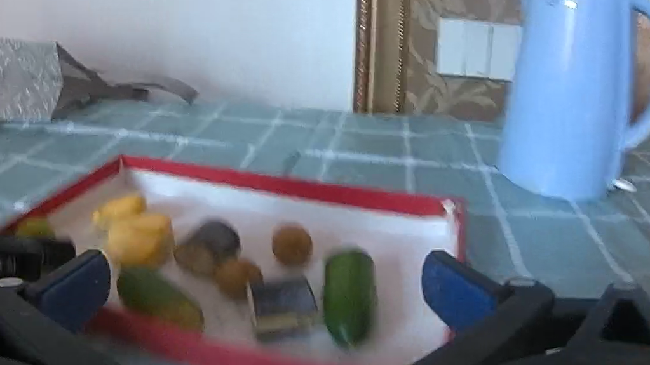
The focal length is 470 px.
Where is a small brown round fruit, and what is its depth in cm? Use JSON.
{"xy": [293, 245], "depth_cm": 33.0}
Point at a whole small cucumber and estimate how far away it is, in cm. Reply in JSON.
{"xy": [349, 274], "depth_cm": 27.4}
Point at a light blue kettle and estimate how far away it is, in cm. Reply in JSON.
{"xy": [568, 131], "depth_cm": 40.8}
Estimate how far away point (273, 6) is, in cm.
83.3
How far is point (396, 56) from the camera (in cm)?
71.9
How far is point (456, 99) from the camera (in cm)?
72.4
